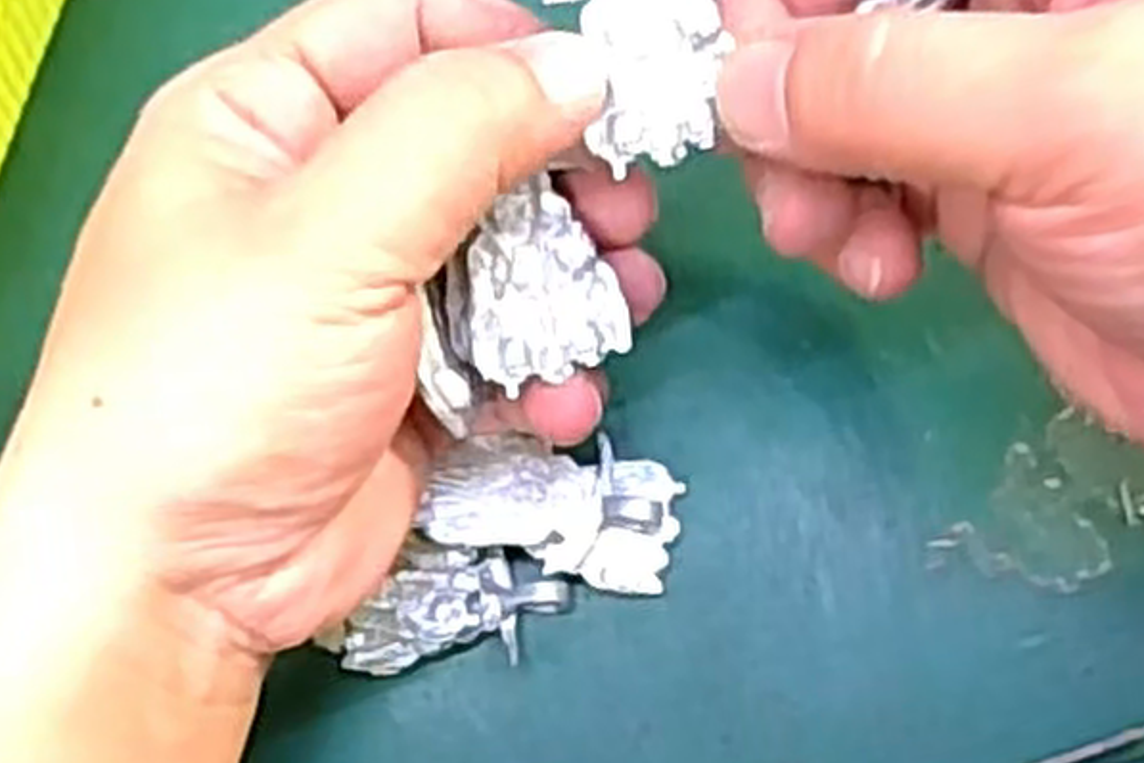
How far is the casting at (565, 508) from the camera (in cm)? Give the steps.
Edge pixels: (429, 473), (676, 540)
Physical size ≈ 4.7 cm
Size in pixels = √((676 - 429)² + (540 - 473)²) = 256 px
Focal length ≈ 1480 px
Depth = focal length · physical size / size in pixels = 1480 · 4.7 / 256 = 27.2 cm
